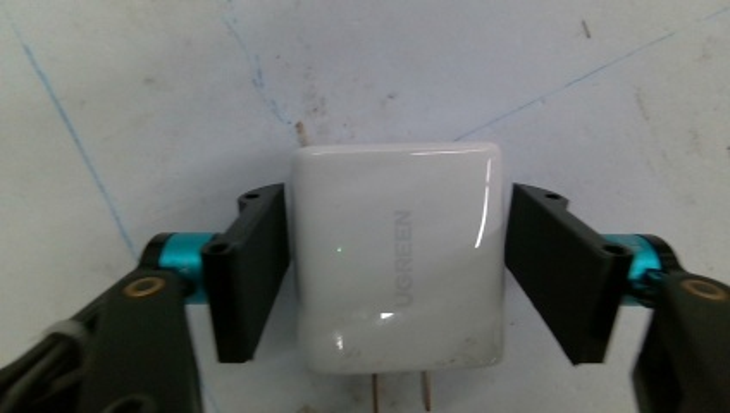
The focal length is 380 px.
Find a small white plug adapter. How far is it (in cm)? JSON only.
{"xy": [398, 219], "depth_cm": 8.0}
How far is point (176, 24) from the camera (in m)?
0.102
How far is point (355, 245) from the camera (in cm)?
8.0
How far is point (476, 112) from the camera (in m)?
0.105
